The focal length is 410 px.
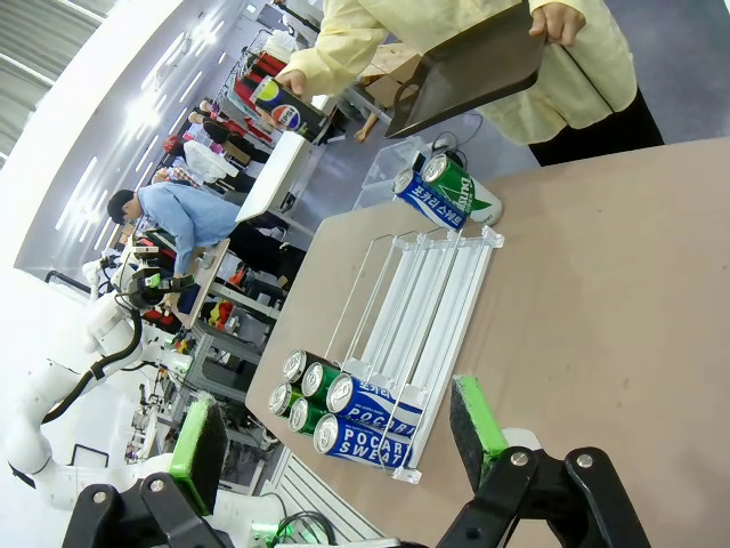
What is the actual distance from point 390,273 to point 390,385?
9.59 inches

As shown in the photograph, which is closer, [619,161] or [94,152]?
[619,161]

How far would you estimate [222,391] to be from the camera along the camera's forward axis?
101.81 inches

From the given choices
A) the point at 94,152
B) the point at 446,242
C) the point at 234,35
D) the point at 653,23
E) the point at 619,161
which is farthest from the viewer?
the point at 234,35

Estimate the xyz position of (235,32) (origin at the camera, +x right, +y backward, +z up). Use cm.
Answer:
(-149.6, -403.4, 289.2)

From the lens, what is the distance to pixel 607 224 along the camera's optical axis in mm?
458

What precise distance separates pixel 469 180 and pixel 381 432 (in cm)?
38.4

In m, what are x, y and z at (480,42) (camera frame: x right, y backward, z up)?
(0.179, -0.553, 0.372)

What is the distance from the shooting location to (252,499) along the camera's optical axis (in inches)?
37.83

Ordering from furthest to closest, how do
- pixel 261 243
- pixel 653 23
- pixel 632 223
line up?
pixel 261 243, pixel 653 23, pixel 632 223

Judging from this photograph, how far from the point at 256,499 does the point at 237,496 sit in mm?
52

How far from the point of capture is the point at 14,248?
286.8 cm

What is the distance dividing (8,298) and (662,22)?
495.3 centimetres

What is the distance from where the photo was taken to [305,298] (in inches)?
42.57

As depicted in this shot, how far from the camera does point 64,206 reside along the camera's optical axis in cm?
339.9

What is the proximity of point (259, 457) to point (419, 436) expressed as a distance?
8.514 feet

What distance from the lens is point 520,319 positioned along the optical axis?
0.512 metres

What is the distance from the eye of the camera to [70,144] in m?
3.128

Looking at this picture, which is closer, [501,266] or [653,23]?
[501,266]

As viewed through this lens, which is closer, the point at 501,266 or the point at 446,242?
the point at 501,266

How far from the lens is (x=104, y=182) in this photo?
12.071 ft

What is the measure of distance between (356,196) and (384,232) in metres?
2.451

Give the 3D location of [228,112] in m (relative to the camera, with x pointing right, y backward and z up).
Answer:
(-1.450, -4.009, 1.816)
